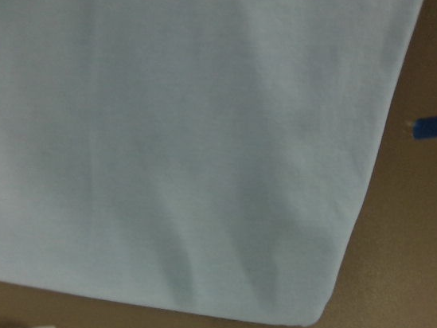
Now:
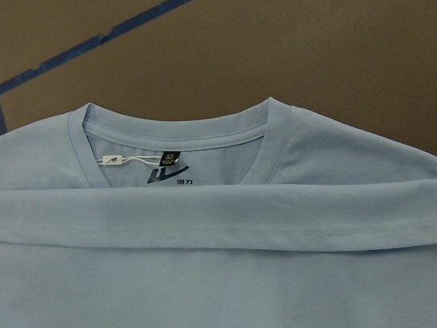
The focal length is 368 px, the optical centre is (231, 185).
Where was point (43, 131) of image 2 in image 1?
out of view
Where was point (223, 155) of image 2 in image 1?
out of view
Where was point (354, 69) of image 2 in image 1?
out of view
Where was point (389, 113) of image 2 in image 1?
out of view
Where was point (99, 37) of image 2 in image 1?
out of view
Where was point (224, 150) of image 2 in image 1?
out of view
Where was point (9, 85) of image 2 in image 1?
out of view
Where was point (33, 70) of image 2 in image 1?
out of view
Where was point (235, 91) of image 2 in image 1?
out of view
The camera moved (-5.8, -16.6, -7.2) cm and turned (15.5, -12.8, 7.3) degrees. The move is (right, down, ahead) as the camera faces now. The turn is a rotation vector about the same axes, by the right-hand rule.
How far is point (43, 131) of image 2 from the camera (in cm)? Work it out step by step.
In image 1: out of view, so can't triangulate
Depth by eye ≈ 32.8 cm
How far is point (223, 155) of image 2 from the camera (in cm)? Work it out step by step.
In image 1: out of view, so can't triangulate
Depth by eye ≈ 28.9 cm
